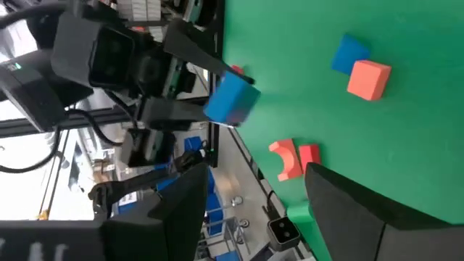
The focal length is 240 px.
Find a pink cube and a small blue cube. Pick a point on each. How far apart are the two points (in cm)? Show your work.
Pink cube: pixel (368, 78), depth ≈ 21.5 cm
Small blue cube: pixel (349, 52), depth ≈ 23.3 cm
Offset across the image ≈ 3.1 cm
Depth offset = 23.3 − 21.5 = 1.8 cm
Total distance = √(offset across the image² + depth offset²) = √(3.1² + 1.8²) = 3.6 cm
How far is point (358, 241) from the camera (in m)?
0.068
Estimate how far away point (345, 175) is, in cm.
28.3
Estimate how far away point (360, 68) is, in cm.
22.0
